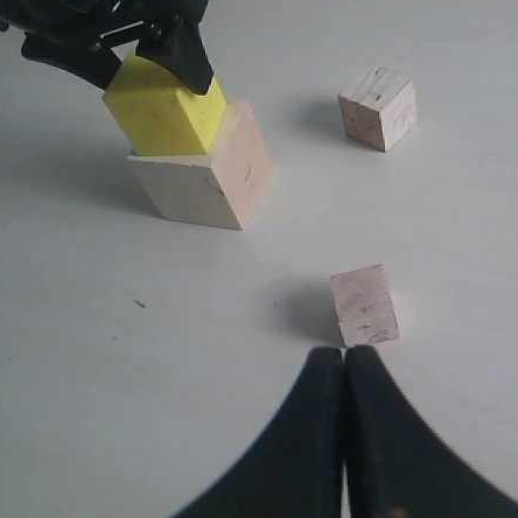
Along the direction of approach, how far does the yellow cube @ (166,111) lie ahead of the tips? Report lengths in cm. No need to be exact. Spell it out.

Thirty-two centimetres.

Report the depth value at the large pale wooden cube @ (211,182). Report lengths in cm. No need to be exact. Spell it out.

Forty-five centimetres.

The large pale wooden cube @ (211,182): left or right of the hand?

Left.

